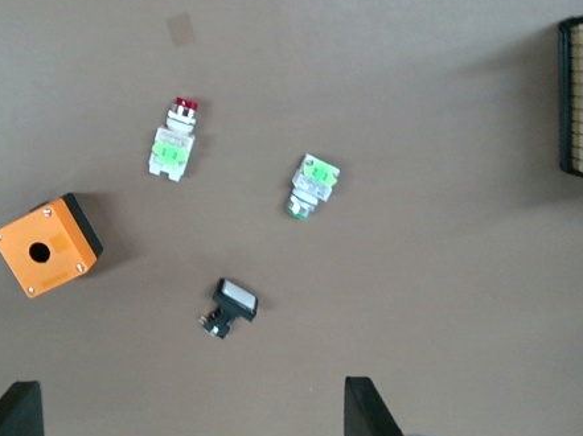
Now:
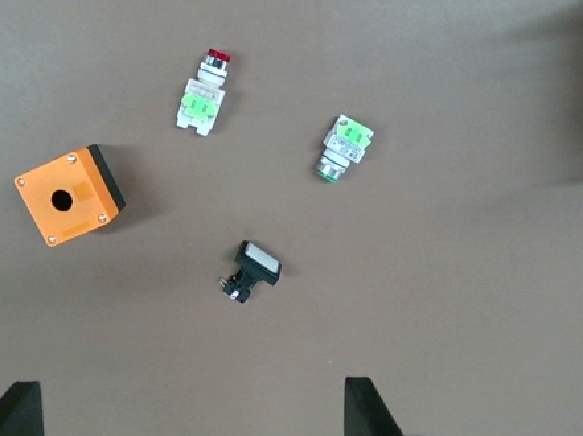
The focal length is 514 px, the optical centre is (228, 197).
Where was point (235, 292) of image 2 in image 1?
[215, 328]
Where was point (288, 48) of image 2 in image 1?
[253, 92]
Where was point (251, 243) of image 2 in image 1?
[228, 281]
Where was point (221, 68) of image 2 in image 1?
[189, 116]
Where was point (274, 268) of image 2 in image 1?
[251, 304]
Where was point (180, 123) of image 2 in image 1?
[152, 170]
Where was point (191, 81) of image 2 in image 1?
[160, 129]
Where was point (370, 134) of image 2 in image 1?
[336, 172]
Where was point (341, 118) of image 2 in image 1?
[307, 157]
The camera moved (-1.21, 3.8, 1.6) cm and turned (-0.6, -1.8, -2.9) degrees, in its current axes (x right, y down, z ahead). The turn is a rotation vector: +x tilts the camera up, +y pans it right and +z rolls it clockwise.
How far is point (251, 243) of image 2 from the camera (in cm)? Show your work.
Same point in image 1: (228, 281)
Lens distortion: small
With the camera's turn undone = (228, 281) rotated by (0.6, 1.8, 2.9) degrees = (240, 276)
Shift in y = 276 - 243 = 33 px
Pixels from centre = 276 - 197 = 79 px
Depth = (focal length · move down - pixels from centre · move ahead) / shift = (514 · 3.8 - 79 · 1.6) / 33 = (1953.2 - 126.4) / 33 = 1826.8 / 33 = 55.4 cm
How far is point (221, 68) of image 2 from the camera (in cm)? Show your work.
Same point in image 1: (189, 116)
Lens distortion: small
With the camera's turn undone = (189, 116) rotated by (0.6, 1.8, 2.9) degrees = (209, 109)
Shift in y = 109 - 68 = 41 px
Pixels from centre = 109 - 197 = -88 px
Depth = (focal length · move down - pixels from centre · move ahead) / shift = (514 · 3.8 - (-88) · 1.6) / 41 = (1953.2 - (-140.8)) / 41 = 2094 / 41 = 51.1 cm
